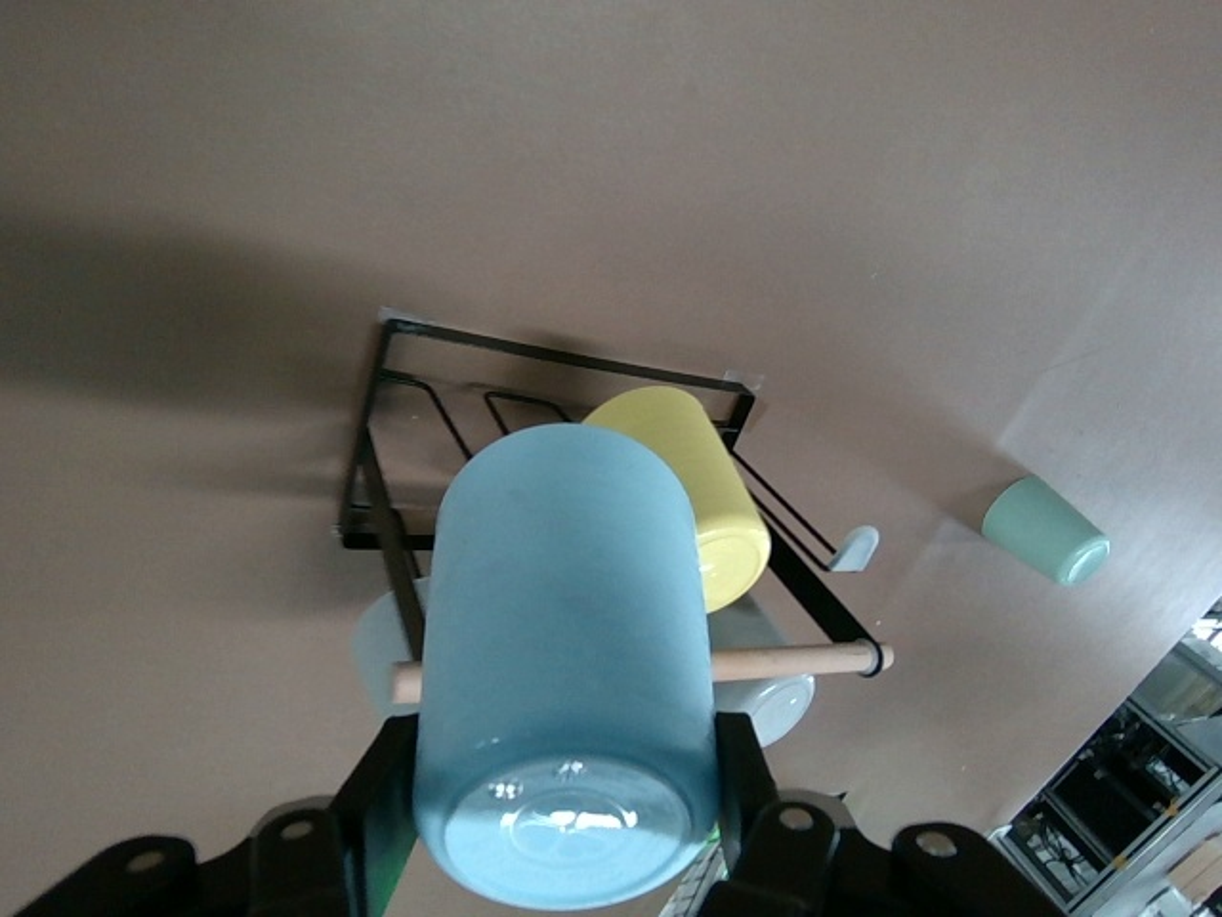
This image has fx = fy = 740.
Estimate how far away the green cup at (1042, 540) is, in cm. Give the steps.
Physical size ≈ 6.5 cm
Edges: (1028, 563), (1068, 502)
Apparent size = sqrt((1068 - 1028)^2 + (563 - 502)^2) = 73 px
Distance from the camera = focal length * physical size / apparent size = 740 * 6.5 / 73 = 65.9 cm
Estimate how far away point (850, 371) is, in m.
0.518
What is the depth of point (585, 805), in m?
0.125
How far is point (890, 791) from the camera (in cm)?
100.9
